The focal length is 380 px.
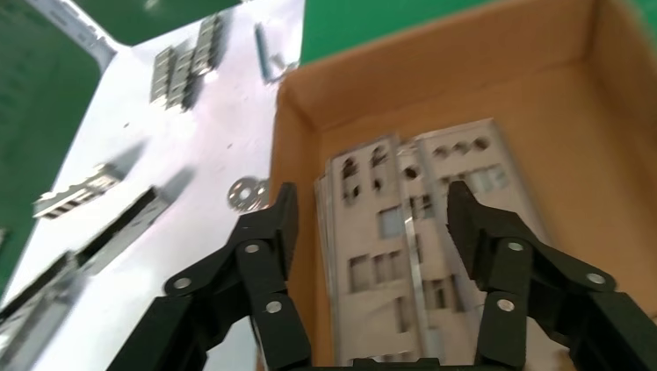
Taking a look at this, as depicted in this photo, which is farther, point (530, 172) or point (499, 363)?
point (530, 172)

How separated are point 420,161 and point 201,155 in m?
0.349

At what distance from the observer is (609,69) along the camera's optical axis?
0.602 feet

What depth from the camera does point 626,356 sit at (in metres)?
0.078

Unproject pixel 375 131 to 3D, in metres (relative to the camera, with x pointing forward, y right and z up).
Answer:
(0.249, 0.031, 0.036)

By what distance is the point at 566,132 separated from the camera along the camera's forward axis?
0.197 meters

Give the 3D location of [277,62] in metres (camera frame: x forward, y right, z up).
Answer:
(0.514, -0.068, 0.165)

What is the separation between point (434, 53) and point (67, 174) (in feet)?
1.989

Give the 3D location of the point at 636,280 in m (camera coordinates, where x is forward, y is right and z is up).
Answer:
(0.156, 0.132, -0.041)

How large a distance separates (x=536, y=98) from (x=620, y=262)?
0.099 m

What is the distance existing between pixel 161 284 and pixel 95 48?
0.518 meters

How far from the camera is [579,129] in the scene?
0.639 ft

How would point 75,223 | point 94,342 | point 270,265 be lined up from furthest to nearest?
point 75,223 → point 94,342 → point 270,265

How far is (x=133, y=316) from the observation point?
0.414 m

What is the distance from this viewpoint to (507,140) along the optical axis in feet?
0.680

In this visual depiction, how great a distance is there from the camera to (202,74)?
1.868 ft

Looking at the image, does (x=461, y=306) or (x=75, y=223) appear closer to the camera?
(x=461, y=306)

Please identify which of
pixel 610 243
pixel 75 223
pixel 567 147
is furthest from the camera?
pixel 75 223

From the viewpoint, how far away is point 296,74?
0.230 m

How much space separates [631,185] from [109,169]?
1.864 ft

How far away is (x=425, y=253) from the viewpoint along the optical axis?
18.4cm

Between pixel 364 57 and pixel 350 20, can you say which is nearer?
pixel 364 57

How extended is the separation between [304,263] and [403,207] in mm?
65
